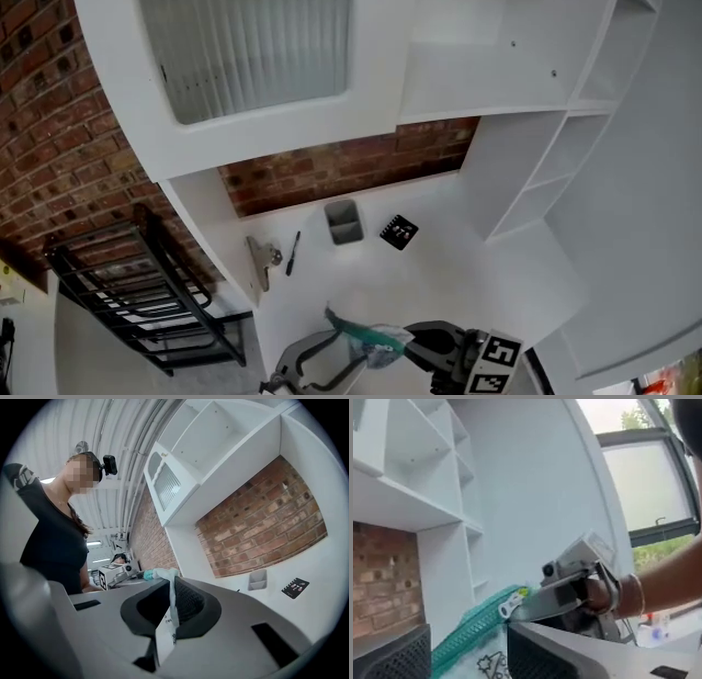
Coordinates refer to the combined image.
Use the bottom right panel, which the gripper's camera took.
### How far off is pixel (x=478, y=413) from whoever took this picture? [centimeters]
about 115.6 centimeters

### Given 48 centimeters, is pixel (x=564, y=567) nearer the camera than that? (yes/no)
yes

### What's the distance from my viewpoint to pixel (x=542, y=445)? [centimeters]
about 112.4 centimeters

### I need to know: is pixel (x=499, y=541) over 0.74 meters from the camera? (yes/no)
yes

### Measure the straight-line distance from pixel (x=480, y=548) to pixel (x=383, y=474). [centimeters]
about 69.0 centimeters

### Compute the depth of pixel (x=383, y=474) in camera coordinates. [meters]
about 0.225 meters

